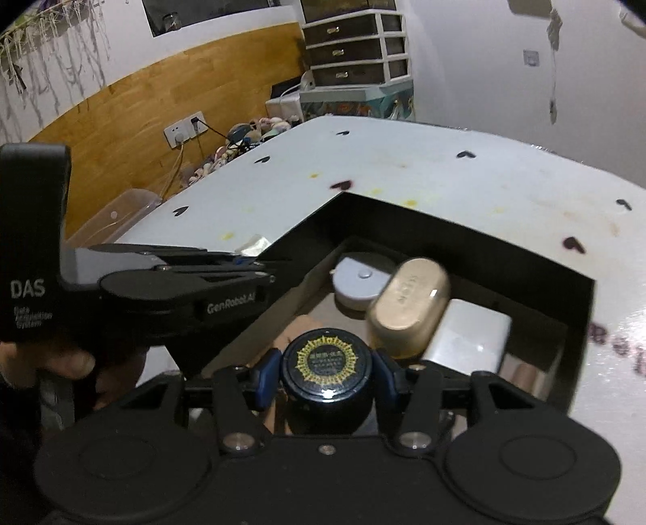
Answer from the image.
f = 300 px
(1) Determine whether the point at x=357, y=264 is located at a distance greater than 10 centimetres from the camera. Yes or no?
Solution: yes
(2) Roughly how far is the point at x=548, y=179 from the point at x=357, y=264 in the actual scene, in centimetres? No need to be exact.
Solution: approx. 31 centimetres
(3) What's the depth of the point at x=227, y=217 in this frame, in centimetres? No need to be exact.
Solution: approx. 39 centimetres
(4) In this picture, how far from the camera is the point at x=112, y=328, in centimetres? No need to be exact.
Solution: approx. 9 centimetres
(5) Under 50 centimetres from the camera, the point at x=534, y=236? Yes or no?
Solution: yes
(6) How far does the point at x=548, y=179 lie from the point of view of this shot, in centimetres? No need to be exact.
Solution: approx. 31 centimetres
